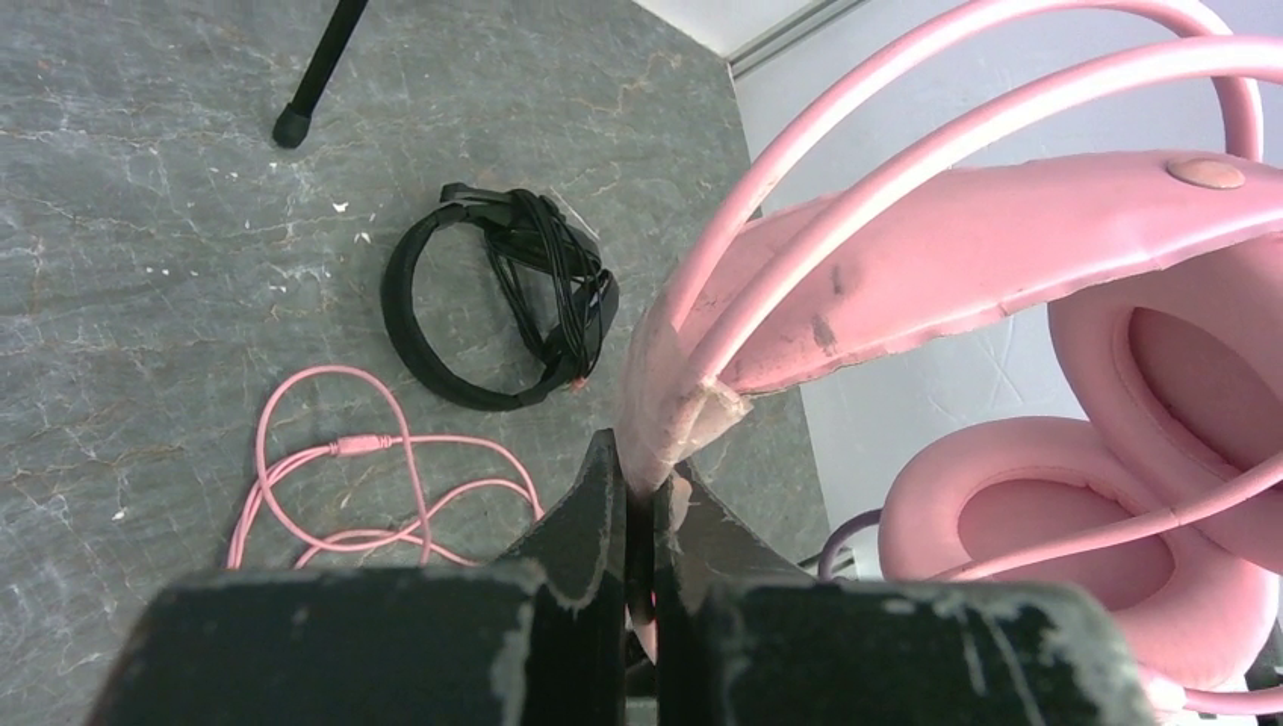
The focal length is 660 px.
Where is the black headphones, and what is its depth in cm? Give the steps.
Position in the image: (531, 241)
Edges: (410, 230), (587, 374)
Size in the image = √((587 - 410)² + (374 - 230)²) = 228 px
True size ≈ 16.4 cm
Depth = focal length × true size / size in the image = 660 × 16.4 / 228 = 47.5 cm
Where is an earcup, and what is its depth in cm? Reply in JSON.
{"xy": [1017, 483], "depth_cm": 21.3}
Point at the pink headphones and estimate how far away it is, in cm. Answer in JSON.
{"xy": [1133, 238], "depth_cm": 11.0}
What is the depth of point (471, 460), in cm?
47.8
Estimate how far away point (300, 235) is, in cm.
42.3
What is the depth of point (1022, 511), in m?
0.207
